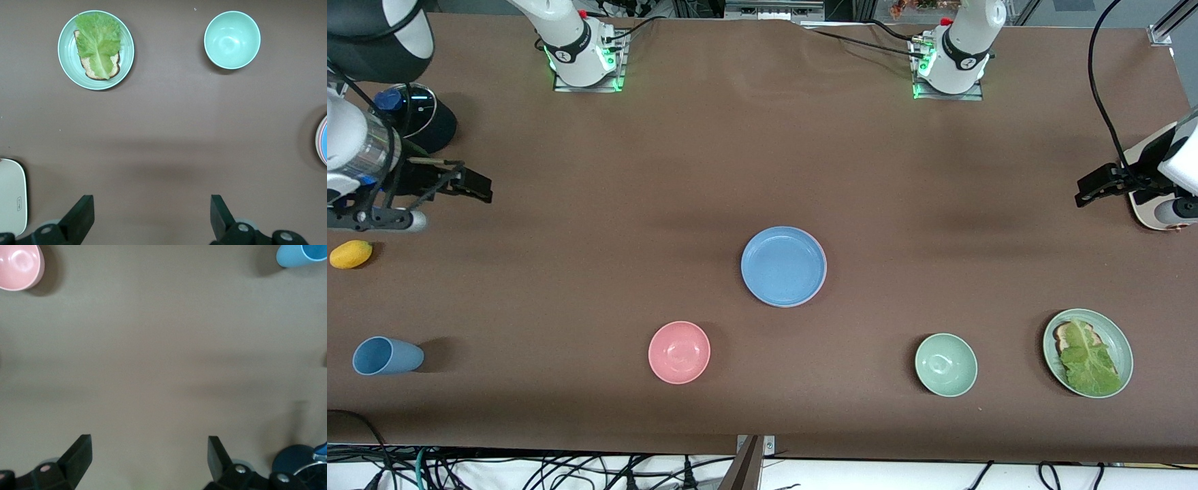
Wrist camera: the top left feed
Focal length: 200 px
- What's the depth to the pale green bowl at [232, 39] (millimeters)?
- 510 mm
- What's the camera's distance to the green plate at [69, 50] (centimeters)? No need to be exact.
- 52 cm
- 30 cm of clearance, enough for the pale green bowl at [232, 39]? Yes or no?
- Yes
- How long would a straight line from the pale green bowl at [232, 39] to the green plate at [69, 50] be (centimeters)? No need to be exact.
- 43 cm
